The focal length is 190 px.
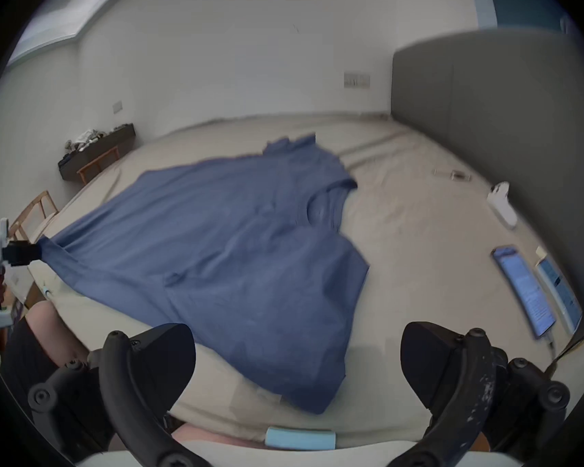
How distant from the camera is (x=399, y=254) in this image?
0.631ft

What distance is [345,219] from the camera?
245 mm

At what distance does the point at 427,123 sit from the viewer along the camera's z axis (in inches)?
24.54

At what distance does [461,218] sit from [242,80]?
1479 millimetres

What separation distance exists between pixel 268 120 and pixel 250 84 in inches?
24.35

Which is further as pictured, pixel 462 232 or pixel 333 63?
pixel 333 63

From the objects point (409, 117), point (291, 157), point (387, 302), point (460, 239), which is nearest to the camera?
point (387, 302)

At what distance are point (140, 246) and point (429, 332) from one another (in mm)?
347

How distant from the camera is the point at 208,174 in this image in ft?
1.268

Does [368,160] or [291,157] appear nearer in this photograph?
[368,160]

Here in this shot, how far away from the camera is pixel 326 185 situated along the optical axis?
11.78 inches

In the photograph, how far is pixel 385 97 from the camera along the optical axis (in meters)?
1.015

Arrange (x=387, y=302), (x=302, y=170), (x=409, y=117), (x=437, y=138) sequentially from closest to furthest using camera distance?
(x=387, y=302), (x=302, y=170), (x=437, y=138), (x=409, y=117)

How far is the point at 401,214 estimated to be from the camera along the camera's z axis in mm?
238

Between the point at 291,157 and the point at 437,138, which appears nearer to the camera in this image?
the point at 291,157

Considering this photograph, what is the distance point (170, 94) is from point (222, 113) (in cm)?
53.5

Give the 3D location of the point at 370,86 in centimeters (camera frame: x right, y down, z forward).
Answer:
(51.8, -98.8, 98.7)

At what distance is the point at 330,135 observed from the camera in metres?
0.525

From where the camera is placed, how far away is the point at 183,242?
9.36 inches

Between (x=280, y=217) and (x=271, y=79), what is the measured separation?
1307mm

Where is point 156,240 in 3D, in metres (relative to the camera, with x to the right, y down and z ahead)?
(-0.201, 0.010, 0.245)

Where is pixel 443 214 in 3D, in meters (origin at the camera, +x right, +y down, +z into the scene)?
(0.222, -0.027, 0.227)

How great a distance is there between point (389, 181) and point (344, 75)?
117.5cm
